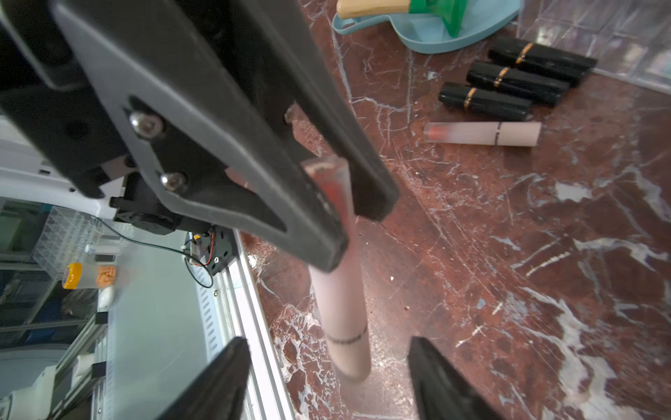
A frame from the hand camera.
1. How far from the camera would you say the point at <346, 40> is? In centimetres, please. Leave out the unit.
36.3
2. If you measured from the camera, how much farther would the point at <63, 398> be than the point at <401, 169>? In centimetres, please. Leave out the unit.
35.6
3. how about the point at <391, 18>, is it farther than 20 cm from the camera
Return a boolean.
True
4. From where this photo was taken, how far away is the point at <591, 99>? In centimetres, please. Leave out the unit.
19.0
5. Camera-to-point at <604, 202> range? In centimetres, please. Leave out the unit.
17.3
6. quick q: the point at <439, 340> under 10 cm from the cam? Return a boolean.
False
